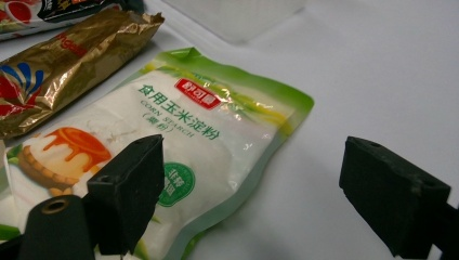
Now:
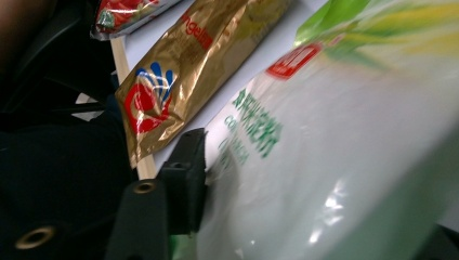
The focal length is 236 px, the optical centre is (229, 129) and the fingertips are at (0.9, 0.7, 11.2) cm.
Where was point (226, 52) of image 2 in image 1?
[98, 61]
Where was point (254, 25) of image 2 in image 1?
[122, 48]
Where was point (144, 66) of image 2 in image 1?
[9, 64]
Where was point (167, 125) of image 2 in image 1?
[31, 112]
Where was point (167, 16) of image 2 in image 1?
[36, 39]
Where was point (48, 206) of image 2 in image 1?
out of view
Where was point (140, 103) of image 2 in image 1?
[0, 92]
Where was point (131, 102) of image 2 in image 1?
out of view
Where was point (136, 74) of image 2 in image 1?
[0, 69]
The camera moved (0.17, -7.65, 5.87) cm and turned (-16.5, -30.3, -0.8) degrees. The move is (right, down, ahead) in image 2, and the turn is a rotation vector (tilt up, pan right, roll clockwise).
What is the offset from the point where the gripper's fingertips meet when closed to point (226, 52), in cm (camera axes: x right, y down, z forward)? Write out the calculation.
Match in image 1: (98, 61)
Lens distortion: small
With the camera's turn undone = (98, 61) rotated by (16.5, 30.3, 0.8) degrees = (229, -8)
Parallax in y = -8 - 52 = -60 px
Pixels from centre = -8 - 129 = -137 px
Depth = (focal length × move down - pixels from centre × move ahead) / parallax = (236 × (-7.65) - (-137) × 5.87) / (-60) = (-1805.4 - (-804.19)) / (-60) = -1001.21 / (-60) = 16.7 cm
Right of the camera = (x - centre x) × depth / focal length = (226 - 229) × 16.7 / 236 = -0.2 cm
Down from the camera = (y - centre y) × depth / focal length = (52 - 129) × 16.7 / 236 = -5.4 cm
From the fingertips = (right, down, depth) - fingertips = (-0.2, -5.4, 16.7) - (0.9, 0.7, 11.2) = (-1.1, -6.1, 5.5) cm
Between the fingers? no
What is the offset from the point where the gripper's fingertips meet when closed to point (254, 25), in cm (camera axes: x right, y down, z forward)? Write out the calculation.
Match in image 1: (122, 48)
Lens distortion: small
With the camera's turn undone = (122, 48) rotated by (16.5, 30.3, 0.8) degrees = (250, -28)
Parallax in y = -28 - 25 = -53 px
Pixels from centre = -28 - 129 = -157 px
Depth = (focal length × move down - pixels from centre × move ahead) / parallax = (236 × (-7.65) - (-157) × 5.87) / (-53) = (-1805.4 - (-921.59)) / (-53) = -883.81 / (-53) = 16.7 cm
Right of the camera = (x - centre x) × depth / focal length = (254 - 229) × 16.7 / 236 = 1.8 cm
Down from the camera = (y - centre y) × depth / focal length = (25 - 129) × 16.7 / 236 = -7.4 cm
From the fingertips = (right, down, depth) - fingertips = (1.8, -7.4, 16.7) - (0.9, 0.7, 11.2) = (0.9, -8.1, 5.5) cm
Between the fingers? no
